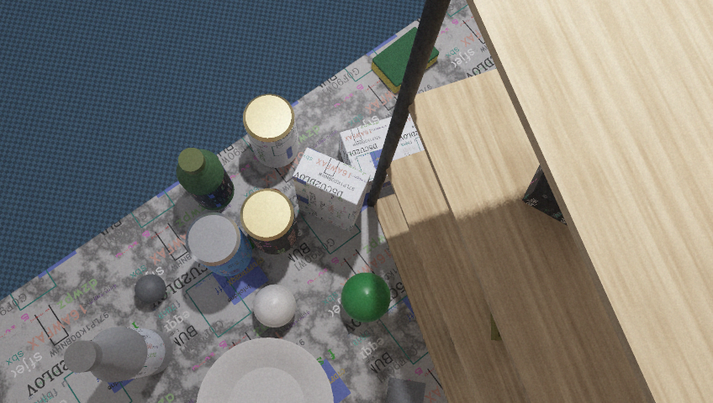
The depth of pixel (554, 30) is 11.7 in.
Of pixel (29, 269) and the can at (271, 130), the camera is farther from pixel (29, 269).
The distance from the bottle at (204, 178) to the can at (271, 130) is 4.0 in.
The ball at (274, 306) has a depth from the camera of 29.5 in.
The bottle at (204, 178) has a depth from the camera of 28.3 in.
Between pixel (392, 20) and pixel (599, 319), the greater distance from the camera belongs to pixel (392, 20).
